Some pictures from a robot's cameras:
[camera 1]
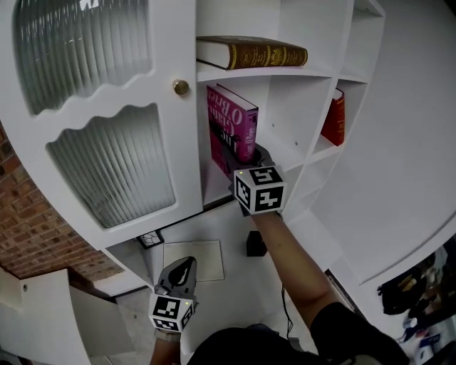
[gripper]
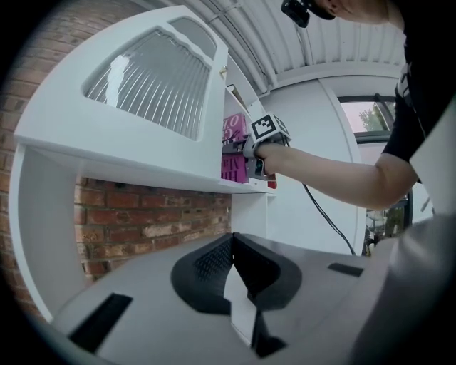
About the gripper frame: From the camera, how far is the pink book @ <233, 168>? 13 in
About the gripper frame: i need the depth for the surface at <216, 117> 8 in
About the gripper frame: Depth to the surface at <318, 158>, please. 7 in
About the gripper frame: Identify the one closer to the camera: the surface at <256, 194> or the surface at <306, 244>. the surface at <256, 194>
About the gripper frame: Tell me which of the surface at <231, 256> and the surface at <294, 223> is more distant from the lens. the surface at <294, 223>
